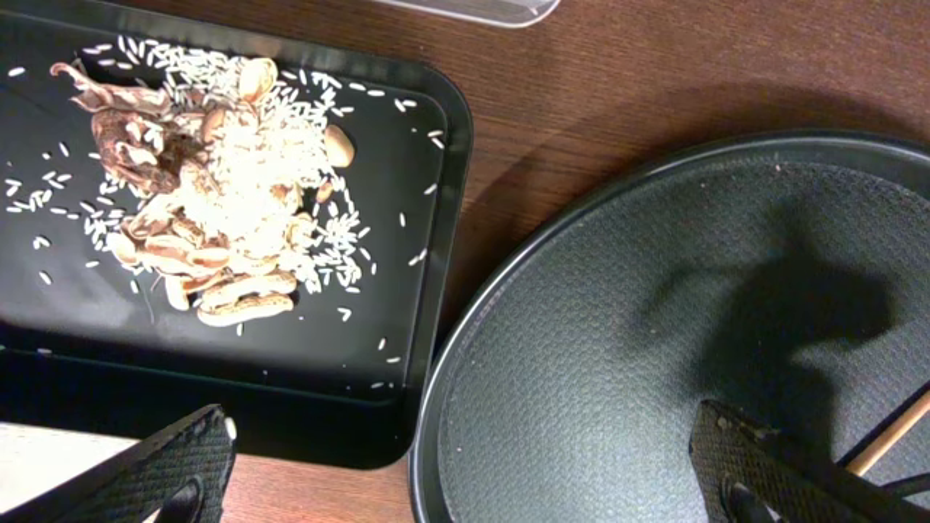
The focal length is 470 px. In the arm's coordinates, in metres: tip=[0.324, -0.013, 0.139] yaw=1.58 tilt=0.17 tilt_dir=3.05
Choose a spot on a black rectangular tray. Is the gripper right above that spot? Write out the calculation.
Black rectangular tray: at (131, 365)
Spot straight below the gripper: (459, 245)
Gap right in the image ≈ -0.177 m
Gap up in the image ≈ -0.068 m
Image right, in the arm's axes = (cos(yaw), sin(yaw)) = (cos(1.58), sin(1.58)) = (-0.009, 1.000)
Image up, in the arm's axes = (-sin(yaw), cos(yaw)) = (-1.000, -0.009)
Move = gap right × image right + gap up × image up = -0.177 × (-0.009, 1.000) + (-0.068) × (-1.000, -0.009) = (0.070, -0.176) m
Target = tip + move = (0.324, -0.013) + (0.070, -0.176) = (0.394, -0.189) m
Distance to move = √(0.070² + (-0.176)²) = 0.189 m
Lined up (within 0.02 m)? 0.189 ≥ 0.02, so no
